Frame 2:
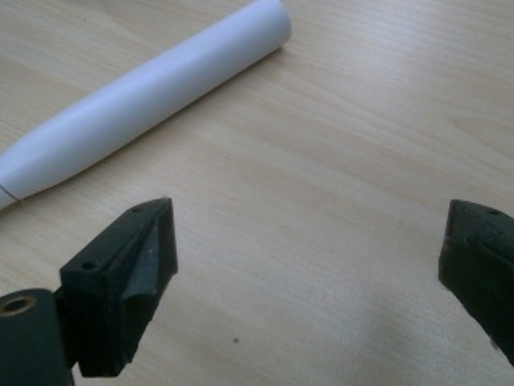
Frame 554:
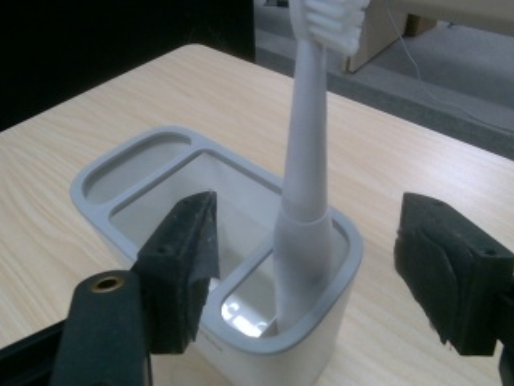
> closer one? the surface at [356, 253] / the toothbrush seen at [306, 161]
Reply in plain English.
Should be the toothbrush seen at [306, 161].
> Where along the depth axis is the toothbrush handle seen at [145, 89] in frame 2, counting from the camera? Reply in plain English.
Somewhere near 159 mm.
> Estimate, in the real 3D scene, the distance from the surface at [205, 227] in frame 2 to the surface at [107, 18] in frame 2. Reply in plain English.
157 mm or so.
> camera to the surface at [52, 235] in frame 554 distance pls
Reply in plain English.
Estimated at 312 mm.
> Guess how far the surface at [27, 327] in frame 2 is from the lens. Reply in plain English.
Depth: 57 mm.
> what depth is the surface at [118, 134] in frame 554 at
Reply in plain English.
Depth: 406 mm.
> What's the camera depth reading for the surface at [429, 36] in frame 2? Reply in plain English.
Around 195 mm.
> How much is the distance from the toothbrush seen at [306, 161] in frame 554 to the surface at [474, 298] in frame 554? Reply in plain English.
Estimated: 54 mm.
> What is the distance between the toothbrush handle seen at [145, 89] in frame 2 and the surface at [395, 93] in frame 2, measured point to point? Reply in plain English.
Around 122 mm.
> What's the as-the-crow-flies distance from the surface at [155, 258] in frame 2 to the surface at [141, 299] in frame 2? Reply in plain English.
It comes to 11 mm.
